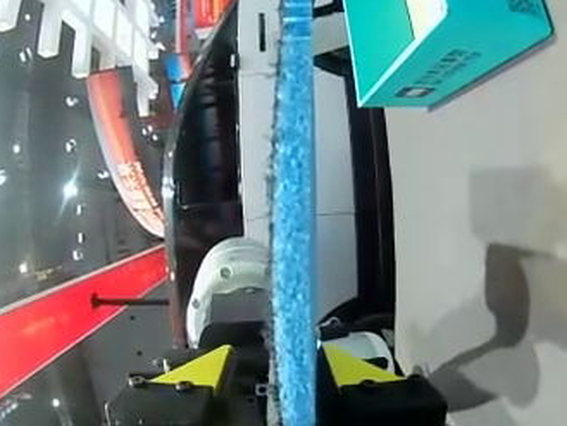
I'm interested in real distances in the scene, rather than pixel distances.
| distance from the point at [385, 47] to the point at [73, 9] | 776 cm |
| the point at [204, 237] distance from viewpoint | 264 cm |
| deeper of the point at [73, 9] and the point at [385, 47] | the point at [73, 9] |
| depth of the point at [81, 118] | 634 cm |
